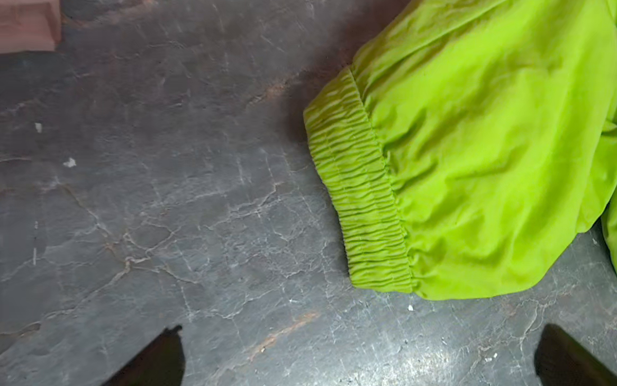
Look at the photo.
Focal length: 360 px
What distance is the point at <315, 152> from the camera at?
10 inches
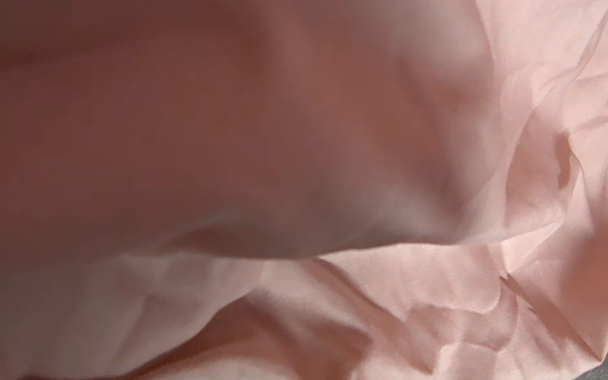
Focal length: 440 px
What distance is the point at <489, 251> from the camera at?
7 inches
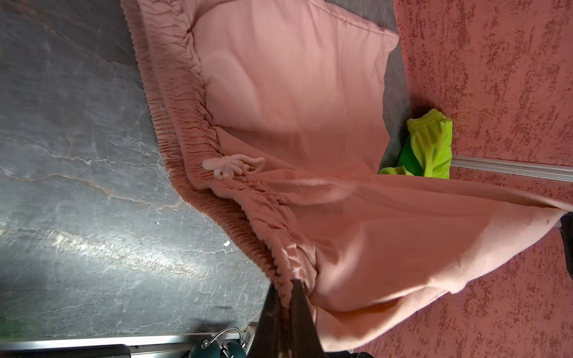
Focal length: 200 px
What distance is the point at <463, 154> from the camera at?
32 inches
